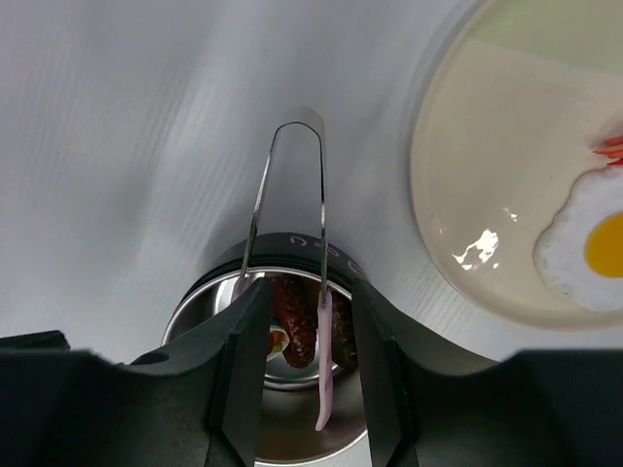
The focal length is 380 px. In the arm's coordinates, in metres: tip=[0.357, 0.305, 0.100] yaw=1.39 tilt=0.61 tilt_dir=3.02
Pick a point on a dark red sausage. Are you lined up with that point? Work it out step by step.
Dark red sausage: at (297, 321)
Going straight down, the gripper lands at: (314, 259)
Error right in the picture ≈ -0.012 m
Error up in the picture ≈ -0.046 m
Picture right, in the arm's axes = (cos(yaw), sin(yaw)) = (cos(1.39), sin(1.39)) = (0.180, 0.984)
Picture up, in the arm's axes = (-sin(yaw), cos(yaw)) = (-0.984, 0.180)
Move = error right × picture right + error up × picture up = -0.012 × (0.180, 0.984) + (-0.046) × (-0.984, 0.180) = (0.043, -0.020) m
New position = tip + move = (0.357, 0.305) + (0.043, -0.020) = (0.400, 0.285) m
Distance to move = √(0.043² + (-0.020)²) = 0.047 m
Lined up (within 0.02 m)? 0.047 ≥ 0.02, so no
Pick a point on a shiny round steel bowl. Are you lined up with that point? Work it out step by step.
Shiny round steel bowl: at (292, 240)
Going straight down, the gripper lands at: (314, 259)
Error right in the picture ≈ -0.014 m
Error up in the picture ≈ 0.002 m
Picture right, in the arm's axes = (cos(yaw), sin(yaw)) = (cos(1.39), sin(1.39)) = (0.180, 0.984)
Picture up, in the arm's axes = (-sin(yaw), cos(yaw)) = (-0.984, 0.180)
Move = error right × picture right + error up × picture up = -0.014 × (0.180, 0.984) + 0.002 × (-0.984, 0.180) = (-0.004, -0.013) m
New position = tip + move = (0.357, 0.305) + (-0.004, -0.013) = (0.353, 0.292) m
Distance to move = √((-0.004)² + (-0.013)²) = 0.014 m
Lined up (within 0.02 m)? 0.014 < 0.02, so yes
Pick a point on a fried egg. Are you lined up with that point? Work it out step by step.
Fried egg: at (594, 243)
Going straight down, the gripper lands at: (314, 259)
Error right in the picture ≈ 0.158 m
Error up in the picture ≈ -0.003 m
Picture right, in the arm's axes = (cos(yaw), sin(yaw)) = (cos(1.39), sin(1.39)) = (0.180, 0.984)
Picture up, in the arm's axes = (-sin(yaw), cos(yaw)) = (-0.984, 0.180)
Move = error right × picture right + error up × picture up = 0.158 × (0.180, 0.984) + (-0.003) × (-0.984, 0.180) = (0.031, 0.155) m
New position = tip + move = (0.357, 0.305) + (0.031, 0.155) = (0.388, 0.460) m
Distance to move = √(0.031² + 0.155²) = 0.158 m
Lined up (within 0.02 m)? 0.158 ≥ 0.02, so no
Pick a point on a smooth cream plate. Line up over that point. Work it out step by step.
Smooth cream plate: at (467, 175)
Going straight down, the gripper lands at: (314, 259)
Error right in the picture ≈ 0.084 m
Error up in the picture ≈ 0.036 m
Picture right, in the arm's axes = (cos(yaw), sin(yaw)) = (cos(1.39), sin(1.39)) = (0.180, 0.984)
Picture up, in the arm's axes = (-sin(yaw), cos(yaw)) = (-0.984, 0.180)
Move = error right × picture right + error up × picture up = 0.084 × (0.180, 0.984) + 0.036 × (-0.984, 0.180) = (-0.020, 0.089) m
New position = tip + move = (0.357, 0.305) + (-0.020, 0.089) = (0.337, 0.394) m
Distance to move = √((-0.020)² + 0.089²) = 0.091 m
Lined up to begin with (within 0.02 m)? 0.091 ≥ 0.02, so no
